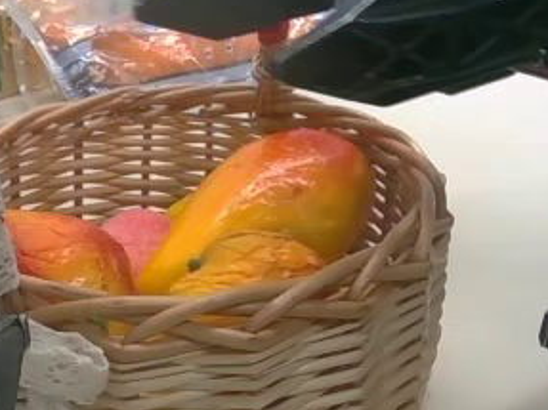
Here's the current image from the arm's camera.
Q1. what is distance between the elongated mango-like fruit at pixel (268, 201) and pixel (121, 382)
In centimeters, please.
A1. 10.7 centimeters

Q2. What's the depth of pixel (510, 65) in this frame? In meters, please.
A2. 0.194 meters

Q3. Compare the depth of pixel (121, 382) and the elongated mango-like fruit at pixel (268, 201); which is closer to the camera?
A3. pixel (121, 382)

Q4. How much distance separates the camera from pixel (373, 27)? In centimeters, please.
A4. 16.0 centimeters

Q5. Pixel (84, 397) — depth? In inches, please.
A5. 7.4 inches

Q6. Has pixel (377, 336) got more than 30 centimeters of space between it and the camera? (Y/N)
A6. N

